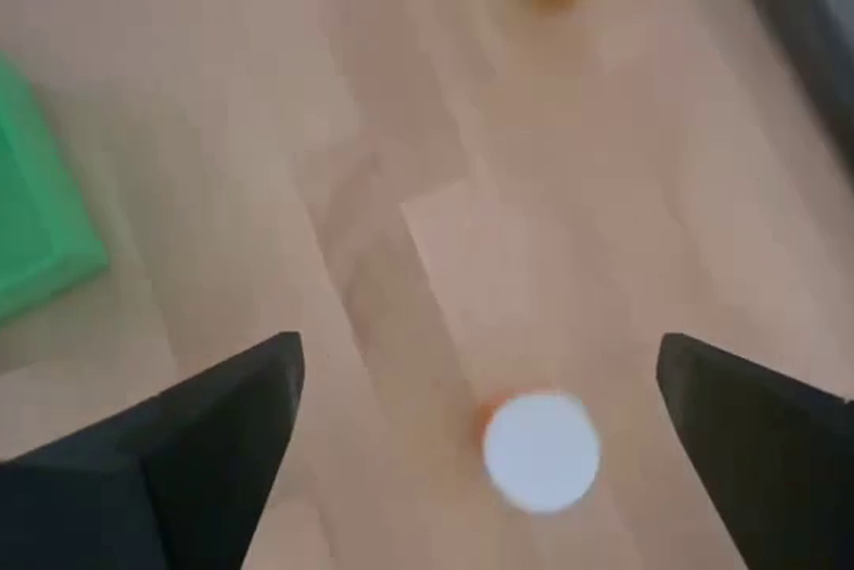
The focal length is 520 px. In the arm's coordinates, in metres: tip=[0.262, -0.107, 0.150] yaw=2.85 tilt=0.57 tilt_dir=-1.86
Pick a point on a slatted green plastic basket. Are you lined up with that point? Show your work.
Slatted green plastic basket: at (13, 246)
Going straight down, the gripper lands at: (452, 386)
Gap right in the picture ≈ -0.238 m
Gap up in the picture ≈ 0.073 m
Picture right, in the arm's axes = (cos(yaw), sin(yaw)) = (cos(2.85), sin(2.85)) = (-0.958, 0.287)
Picture up, in the arm's axes = (-sin(yaw), cos(yaw)) = (-0.287, -0.958)
Move = gap right * picture right + gap up * picture up = -0.238 * (-0.958, 0.287) + 0.073 * (-0.287, -0.958) = (0.207, -0.138) m
New position = tip + move = (0.262, -0.107) + (0.207, -0.138) = (0.469, -0.245) m
Length of the move = sqrt(0.207^2 + (-0.138)^2) = 0.249 m
Lined up (within 0.02 m)? 0.249 >= 0.02, so no
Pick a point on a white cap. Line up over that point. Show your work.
White cap: at (541, 437)
Going straight down, the gripper lands at: (452, 386)
Gap right in the picture ≈ 0.032 m
Gap up in the picture ≈ -0.022 m
Picture right, in the arm's axes = (cos(yaw), sin(yaw)) = (cos(2.85), sin(2.85)) = (-0.958, 0.287)
Picture up, in the arm's axes = (-sin(yaw), cos(yaw)) = (-0.287, -0.958)
Move = gap right * picture right + gap up * picture up = 0.032 * (-0.958, 0.287) + (-0.022) * (-0.287, -0.958) = (-0.024, 0.030) m
New position = tip + move = (0.262, -0.107) + (-0.024, 0.030) = (0.238, -0.077) m
Length of the move = sqrt((-0.024)^2 + 0.030^2) = 0.038 m
Lined up already (within 0.02 m)? 0.038 >= 0.02, so no
